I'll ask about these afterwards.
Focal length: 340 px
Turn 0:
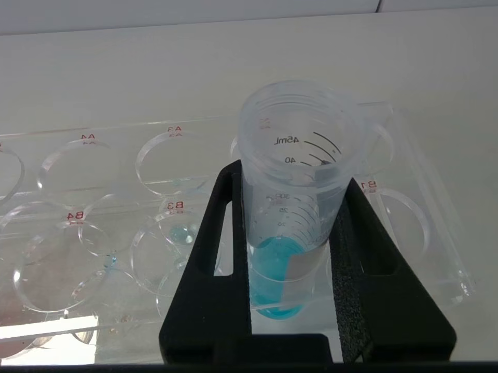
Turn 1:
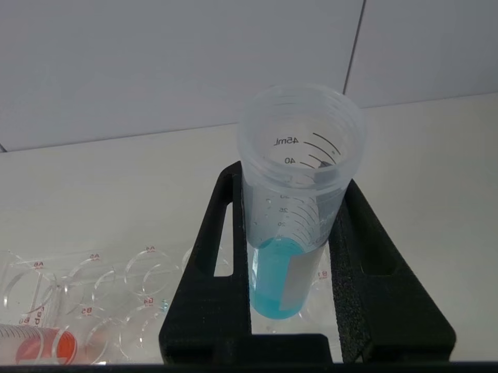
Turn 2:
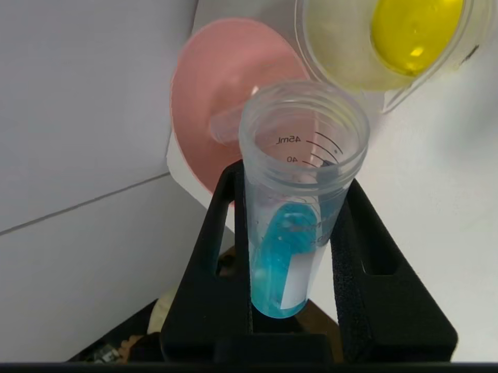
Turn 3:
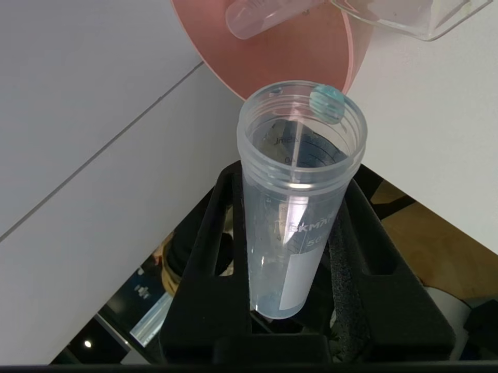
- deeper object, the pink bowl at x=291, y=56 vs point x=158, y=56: point x=158, y=56
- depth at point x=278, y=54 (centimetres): 27.5
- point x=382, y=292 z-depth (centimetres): 7.2
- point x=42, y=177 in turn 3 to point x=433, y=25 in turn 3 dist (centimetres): 34.8
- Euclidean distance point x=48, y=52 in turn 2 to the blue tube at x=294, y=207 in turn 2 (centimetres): 26.1
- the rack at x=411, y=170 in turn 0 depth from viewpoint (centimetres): 22.4
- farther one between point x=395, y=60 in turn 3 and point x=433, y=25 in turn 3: point x=395, y=60 in turn 3
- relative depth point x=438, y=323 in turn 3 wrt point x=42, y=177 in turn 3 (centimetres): -26.6
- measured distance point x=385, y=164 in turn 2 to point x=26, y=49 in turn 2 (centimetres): 29.6
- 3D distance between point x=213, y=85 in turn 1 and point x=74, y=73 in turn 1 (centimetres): 13.9
